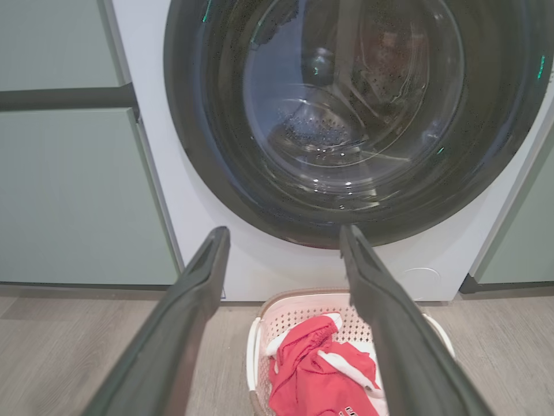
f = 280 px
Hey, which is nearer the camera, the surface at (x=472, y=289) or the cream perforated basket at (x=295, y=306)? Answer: cream perforated basket at (x=295, y=306)
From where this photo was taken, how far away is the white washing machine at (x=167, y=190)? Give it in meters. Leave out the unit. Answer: 0.497
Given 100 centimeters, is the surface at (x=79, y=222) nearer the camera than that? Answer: yes
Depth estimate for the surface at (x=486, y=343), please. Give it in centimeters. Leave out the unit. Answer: 58.8
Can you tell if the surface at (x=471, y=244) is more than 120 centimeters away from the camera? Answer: no
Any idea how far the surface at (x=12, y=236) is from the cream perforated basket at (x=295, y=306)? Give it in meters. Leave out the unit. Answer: 0.580
